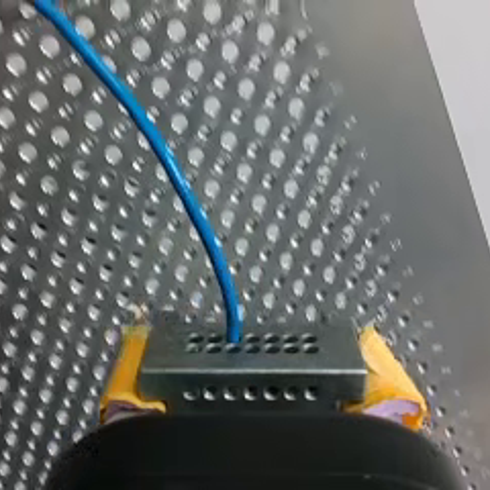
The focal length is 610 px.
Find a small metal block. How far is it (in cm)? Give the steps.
Location: (295, 364)
Endpoints: (143, 363), (362, 363)
Size in the image = 362 - 143 = 219 px
Real size ≈ 3.9 cm
Depth = focal length * real size / size in the image = 610 * 3.9 / 219 = 10.9 cm
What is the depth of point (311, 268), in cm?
37.1
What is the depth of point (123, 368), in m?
0.119
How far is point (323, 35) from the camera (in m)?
0.310
